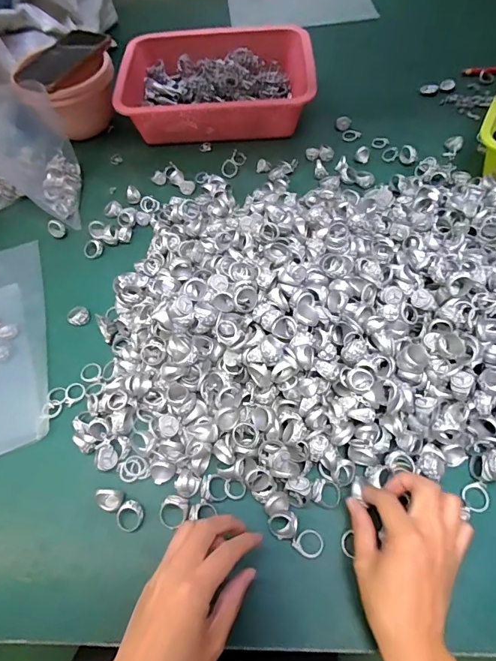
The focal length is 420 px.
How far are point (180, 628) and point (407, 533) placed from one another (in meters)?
0.168

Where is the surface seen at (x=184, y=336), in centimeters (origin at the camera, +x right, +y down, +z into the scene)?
(-6.5, 0.6, 43.2)

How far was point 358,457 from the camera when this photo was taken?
1.295 feet

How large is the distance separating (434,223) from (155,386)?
36.0 cm

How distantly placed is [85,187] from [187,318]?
34.9cm

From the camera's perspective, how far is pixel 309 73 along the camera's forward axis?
627 mm

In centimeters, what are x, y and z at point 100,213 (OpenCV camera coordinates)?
(-21.6, -17.2, 61.3)

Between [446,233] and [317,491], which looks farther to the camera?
[446,233]

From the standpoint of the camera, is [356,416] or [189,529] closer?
[189,529]

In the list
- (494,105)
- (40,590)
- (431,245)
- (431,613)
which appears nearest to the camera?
(431,613)

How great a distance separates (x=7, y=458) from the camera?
16.55 inches

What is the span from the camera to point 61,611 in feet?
1.162

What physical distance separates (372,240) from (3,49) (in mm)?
644

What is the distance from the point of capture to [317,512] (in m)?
0.384

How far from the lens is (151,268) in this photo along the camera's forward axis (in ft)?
1.687

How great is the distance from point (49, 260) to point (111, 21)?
2.091 ft

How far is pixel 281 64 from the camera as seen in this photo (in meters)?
0.722

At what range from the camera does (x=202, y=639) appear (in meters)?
0.273

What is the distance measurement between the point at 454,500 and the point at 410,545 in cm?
6.2

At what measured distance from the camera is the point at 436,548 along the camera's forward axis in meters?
0.306

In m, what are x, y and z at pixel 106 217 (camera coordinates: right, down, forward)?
(-0.203, -0.161, 0.599)

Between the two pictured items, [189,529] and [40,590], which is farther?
[40,590]

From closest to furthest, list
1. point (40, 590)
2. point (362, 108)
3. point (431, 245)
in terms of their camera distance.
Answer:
1. point (40, 590)
2. point (431, 245)
3. point (362, 108)
